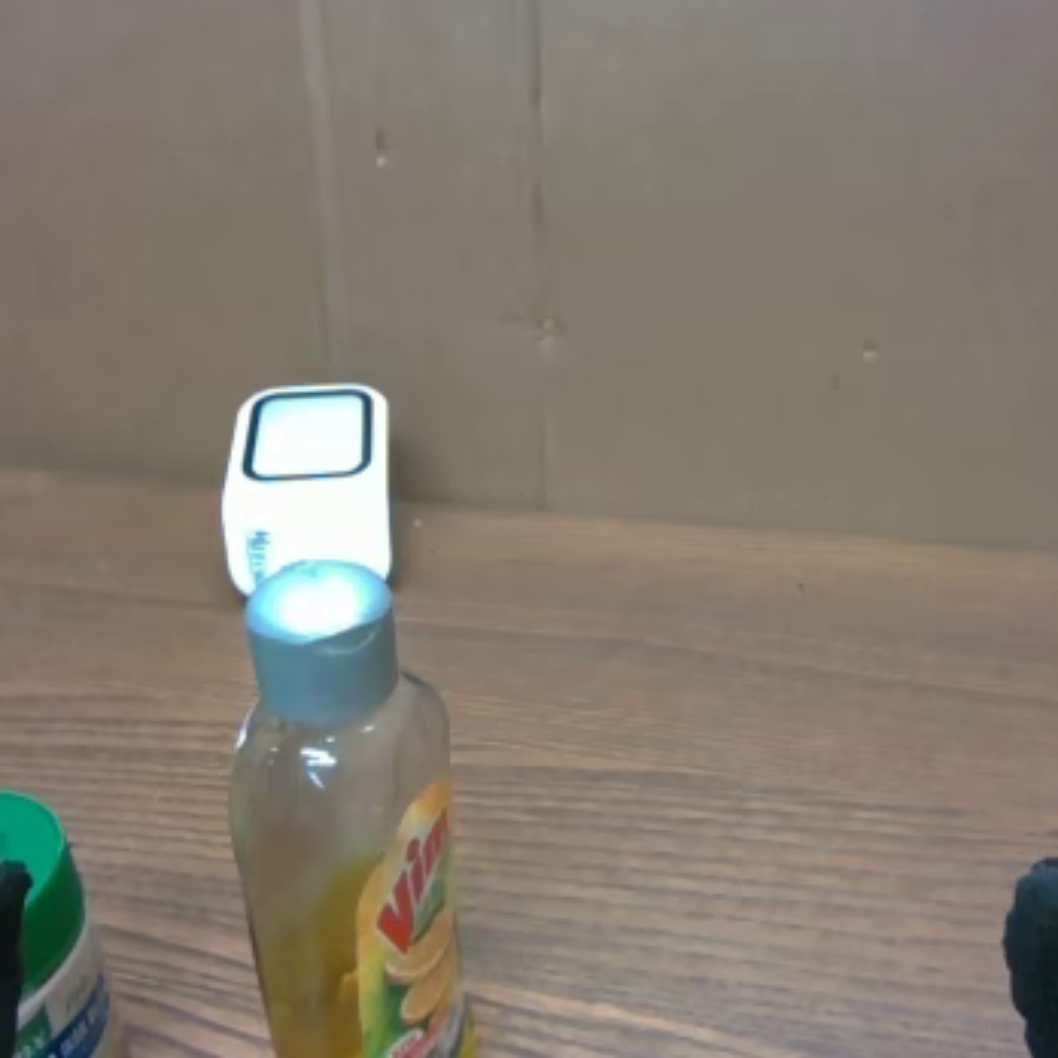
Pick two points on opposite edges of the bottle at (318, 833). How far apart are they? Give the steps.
Physical size ≈ 4.7 cm
Opposite edges: (236, 841), (448, 822)
Size in pixels = √((448 - 236)² + (841 - 822)²) = 213 px
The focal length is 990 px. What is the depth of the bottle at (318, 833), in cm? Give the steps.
Depth = focal length · physical size / size in pixels = 990 · 4.7 / 213 = 21.8 cm
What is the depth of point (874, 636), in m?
0.505
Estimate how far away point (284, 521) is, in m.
0.530
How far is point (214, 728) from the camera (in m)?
0.444
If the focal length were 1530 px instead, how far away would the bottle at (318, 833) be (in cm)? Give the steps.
Depth = focal length · physical size / size in pixels = 1530 · 4.7 / 213 = 33.8 cm
